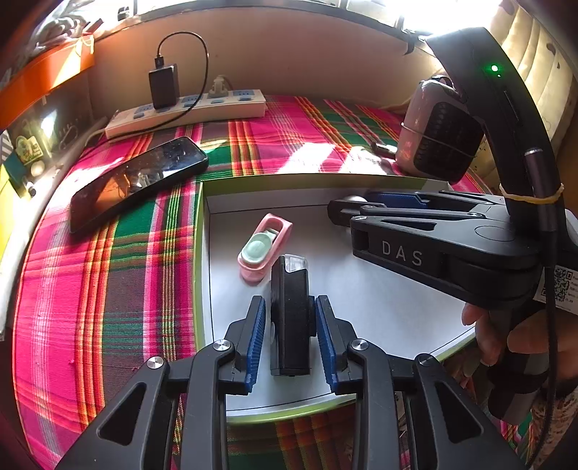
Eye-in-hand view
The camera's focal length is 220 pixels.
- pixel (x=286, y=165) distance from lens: 219 millimetres.
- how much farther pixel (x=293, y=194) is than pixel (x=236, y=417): 100 millimetres.
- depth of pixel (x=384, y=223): 88 millimetres.
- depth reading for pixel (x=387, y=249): 84 millimetres.
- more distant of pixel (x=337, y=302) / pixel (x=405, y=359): Pixel (x=337, y=302).
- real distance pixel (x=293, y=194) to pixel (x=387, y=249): 102 millimetres.
